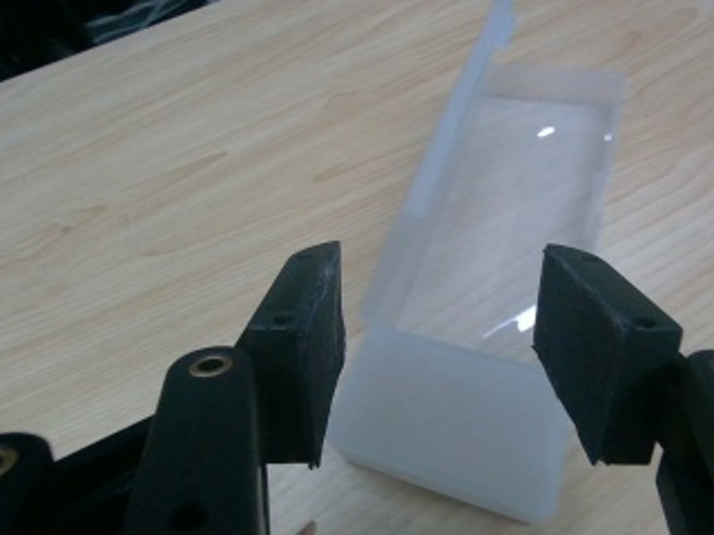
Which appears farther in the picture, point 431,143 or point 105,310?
point 431,143

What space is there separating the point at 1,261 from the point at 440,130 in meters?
0.245

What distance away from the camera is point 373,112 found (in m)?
0.283

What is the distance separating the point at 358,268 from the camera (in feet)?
0.722

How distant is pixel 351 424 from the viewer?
0.181 meters

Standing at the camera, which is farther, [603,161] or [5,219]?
[5,219]

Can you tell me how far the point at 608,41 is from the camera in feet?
0.920

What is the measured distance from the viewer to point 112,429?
0.200m

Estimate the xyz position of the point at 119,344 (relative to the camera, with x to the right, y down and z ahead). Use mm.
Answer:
(-105, 34, 223)

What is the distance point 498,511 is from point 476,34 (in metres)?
0.284

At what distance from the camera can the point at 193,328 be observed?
0.220 metres

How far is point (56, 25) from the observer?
4.743 feet

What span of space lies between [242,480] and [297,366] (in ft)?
0.079

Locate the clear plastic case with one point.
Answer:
[505,257]

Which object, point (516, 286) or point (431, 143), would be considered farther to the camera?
point (431, 143)

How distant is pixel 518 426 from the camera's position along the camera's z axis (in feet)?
0.541

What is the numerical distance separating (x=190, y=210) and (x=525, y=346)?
18.3cm

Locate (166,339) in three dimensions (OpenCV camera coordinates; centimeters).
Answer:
(-8.3, 3.2, 21.9)
